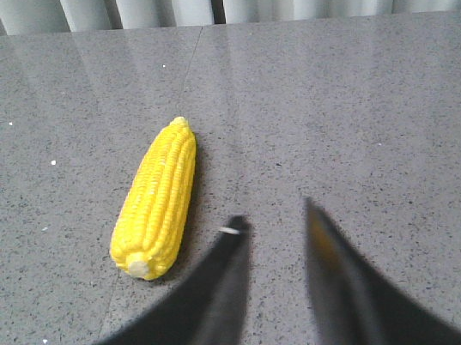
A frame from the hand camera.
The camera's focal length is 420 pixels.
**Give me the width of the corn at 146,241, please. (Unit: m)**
That'd be about 0.046 metres.

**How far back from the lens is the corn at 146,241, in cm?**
The depth is 29.3 centimetres.

